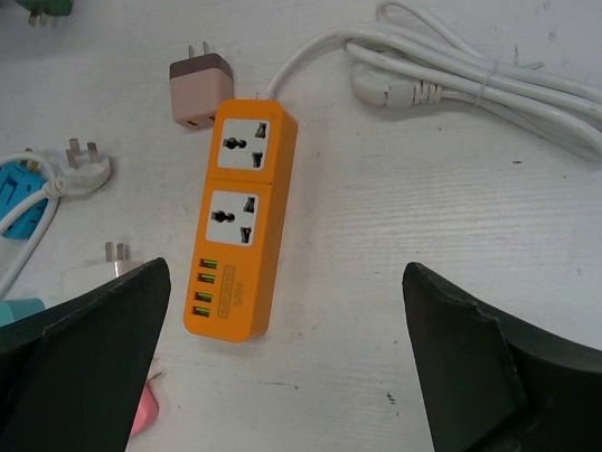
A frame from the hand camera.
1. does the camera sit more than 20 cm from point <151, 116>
Yes.
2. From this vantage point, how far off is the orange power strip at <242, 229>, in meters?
0.283
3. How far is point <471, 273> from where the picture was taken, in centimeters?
26.9
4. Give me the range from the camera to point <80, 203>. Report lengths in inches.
14.2
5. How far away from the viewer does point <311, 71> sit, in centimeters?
31.4
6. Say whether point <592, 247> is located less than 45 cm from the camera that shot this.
Yes.
